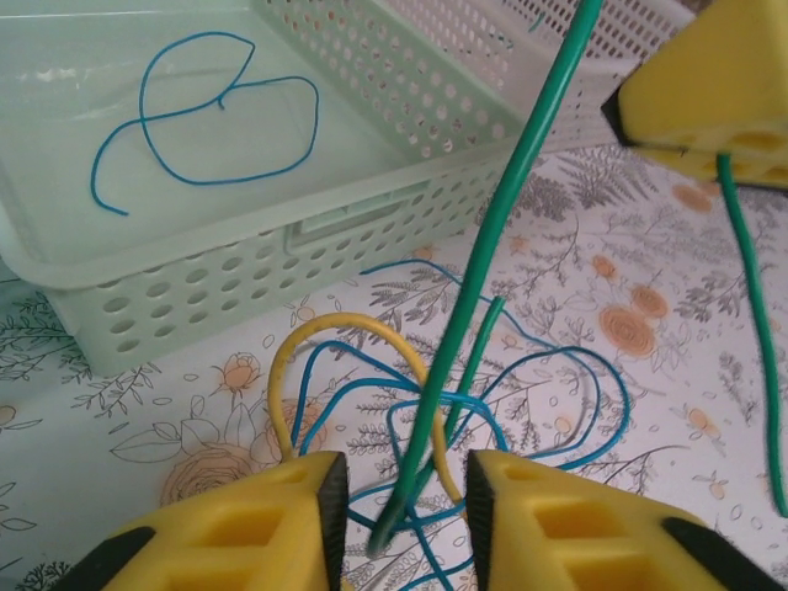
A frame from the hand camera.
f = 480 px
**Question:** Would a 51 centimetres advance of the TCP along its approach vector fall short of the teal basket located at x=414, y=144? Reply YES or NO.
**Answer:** NO

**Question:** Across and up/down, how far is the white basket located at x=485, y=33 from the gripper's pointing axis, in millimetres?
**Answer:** Right: 58 millimetres, up: 92 millimetres

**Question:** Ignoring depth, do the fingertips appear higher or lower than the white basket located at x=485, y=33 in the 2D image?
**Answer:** Lower

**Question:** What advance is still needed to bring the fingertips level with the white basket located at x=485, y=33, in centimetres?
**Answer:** 31 centimetres

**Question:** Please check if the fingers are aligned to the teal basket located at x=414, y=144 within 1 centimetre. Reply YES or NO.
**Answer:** NO

